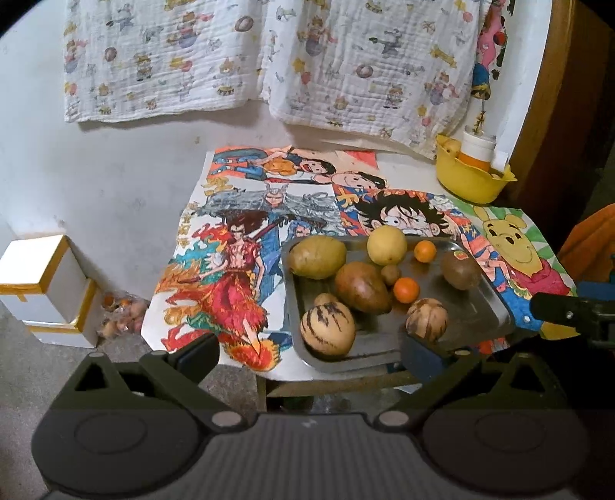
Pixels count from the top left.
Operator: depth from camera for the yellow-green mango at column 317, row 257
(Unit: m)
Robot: roughly 0.326 m
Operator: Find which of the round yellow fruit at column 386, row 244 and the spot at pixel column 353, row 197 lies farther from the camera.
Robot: the spot at pixel column 353, row 197
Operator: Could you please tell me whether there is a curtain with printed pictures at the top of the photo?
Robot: Yes, a curtain with printed pictures hangs there.
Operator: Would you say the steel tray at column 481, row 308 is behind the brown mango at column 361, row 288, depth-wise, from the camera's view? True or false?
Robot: true
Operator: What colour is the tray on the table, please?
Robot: Dark grey
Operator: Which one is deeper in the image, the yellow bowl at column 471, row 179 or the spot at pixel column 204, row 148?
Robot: the spot at pixel column 204, row 148
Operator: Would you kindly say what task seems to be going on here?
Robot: Handling or sorting fruit with a gripper
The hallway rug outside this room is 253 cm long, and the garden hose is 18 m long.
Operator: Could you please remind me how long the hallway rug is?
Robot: 253 cm
